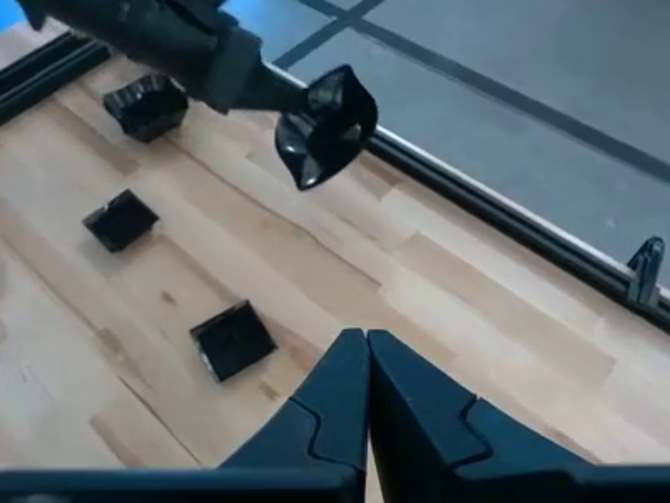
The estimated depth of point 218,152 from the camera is 25.5in.
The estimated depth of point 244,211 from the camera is 23.5in.
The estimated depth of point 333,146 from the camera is 17.7in.
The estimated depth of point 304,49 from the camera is 82.7in.
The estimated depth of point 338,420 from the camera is 2.7in.
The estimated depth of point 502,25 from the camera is 83.7in.
